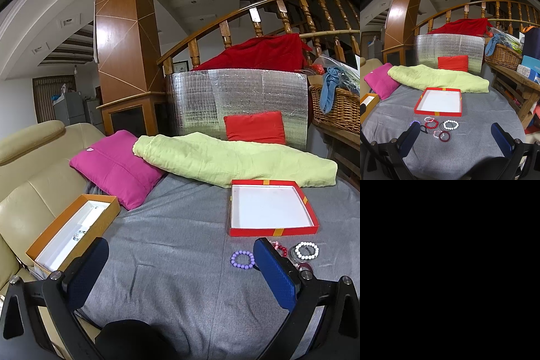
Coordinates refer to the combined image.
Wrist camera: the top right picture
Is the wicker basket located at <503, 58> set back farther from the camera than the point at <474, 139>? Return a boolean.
true

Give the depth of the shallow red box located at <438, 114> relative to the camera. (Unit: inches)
The range from the camera to the shallow red box located at <438, 114> is 16.8 in.

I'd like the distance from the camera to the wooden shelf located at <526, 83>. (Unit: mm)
In camera coordinates, the wooden shelf located at <526, 83> has a depth of 364 mm.

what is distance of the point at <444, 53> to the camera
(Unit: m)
The range from the camera to the point at <444, 53> is 1.106 m.

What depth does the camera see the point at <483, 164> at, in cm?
Seen from the camera, the point at <483, 164> lies at a depth of 20.6 cm.

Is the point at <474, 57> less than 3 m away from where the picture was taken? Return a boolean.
true

